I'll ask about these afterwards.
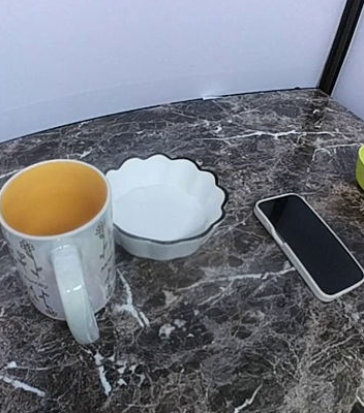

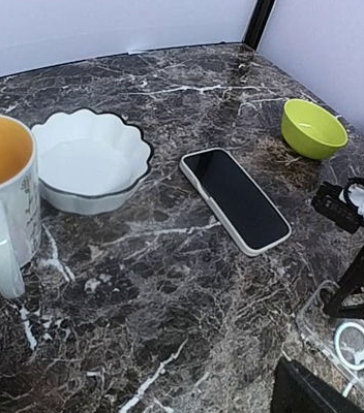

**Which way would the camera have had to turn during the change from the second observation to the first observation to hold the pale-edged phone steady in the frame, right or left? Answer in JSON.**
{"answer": "right"}

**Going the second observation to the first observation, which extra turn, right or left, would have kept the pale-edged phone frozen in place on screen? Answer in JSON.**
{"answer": "right"}

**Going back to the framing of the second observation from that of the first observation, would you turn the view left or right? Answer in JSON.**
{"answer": "right"}

